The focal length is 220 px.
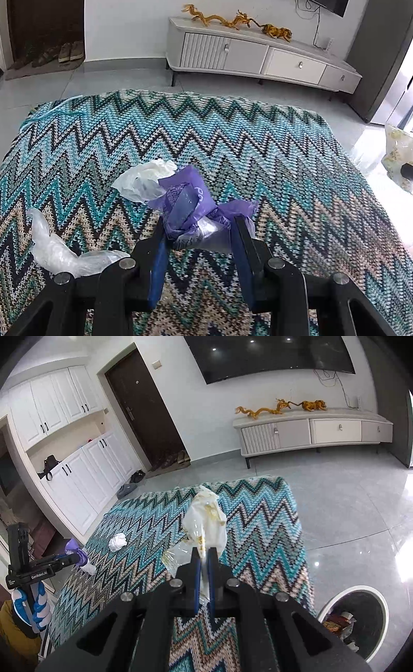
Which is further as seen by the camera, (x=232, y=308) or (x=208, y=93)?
(x=208, y=93)

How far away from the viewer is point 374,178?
116.5 cm

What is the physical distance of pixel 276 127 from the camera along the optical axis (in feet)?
1.23

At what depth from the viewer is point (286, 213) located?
25.9 cm

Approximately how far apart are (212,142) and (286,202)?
13.5 centimetres

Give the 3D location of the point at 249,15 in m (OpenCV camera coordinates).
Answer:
(0.322, -1.118, 1.311)

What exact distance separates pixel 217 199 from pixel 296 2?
183.9cm

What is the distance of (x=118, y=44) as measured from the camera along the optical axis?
1.26 meters

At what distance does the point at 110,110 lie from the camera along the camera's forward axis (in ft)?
1.05

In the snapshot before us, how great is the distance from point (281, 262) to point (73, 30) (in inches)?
88.65

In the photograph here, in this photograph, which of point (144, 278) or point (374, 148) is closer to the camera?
point (144, 278)

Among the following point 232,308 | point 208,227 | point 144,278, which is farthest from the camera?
point 232,308

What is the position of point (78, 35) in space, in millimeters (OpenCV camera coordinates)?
(-1167, -1214, 1505)

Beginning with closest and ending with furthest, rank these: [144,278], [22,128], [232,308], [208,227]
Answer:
[144,278] < [208,227] < [232,308] < [22,128]

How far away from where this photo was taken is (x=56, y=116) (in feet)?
0.94

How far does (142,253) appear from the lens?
85 mm

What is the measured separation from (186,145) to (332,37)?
214.0 cm

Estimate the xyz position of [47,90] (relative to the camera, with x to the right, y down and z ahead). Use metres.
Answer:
(-1.055, -0.511, 1.122)

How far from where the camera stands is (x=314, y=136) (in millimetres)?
391

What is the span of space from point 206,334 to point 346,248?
0.683 ft

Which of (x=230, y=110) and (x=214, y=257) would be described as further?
(x=230, y=110)

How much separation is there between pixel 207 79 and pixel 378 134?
67.81 inches

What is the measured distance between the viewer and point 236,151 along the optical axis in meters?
0.32
